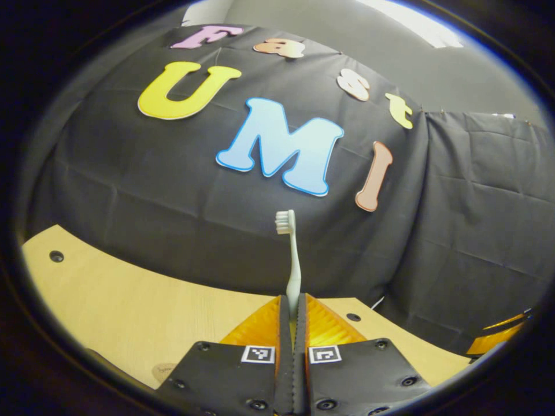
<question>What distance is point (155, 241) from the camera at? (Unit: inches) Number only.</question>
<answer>20.5</answer>
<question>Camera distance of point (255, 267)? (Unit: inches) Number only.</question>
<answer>25.3</answer>
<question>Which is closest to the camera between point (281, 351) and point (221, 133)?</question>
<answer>point (281, 351)</answer>
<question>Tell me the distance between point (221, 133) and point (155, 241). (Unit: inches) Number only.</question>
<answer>18.6</answer>
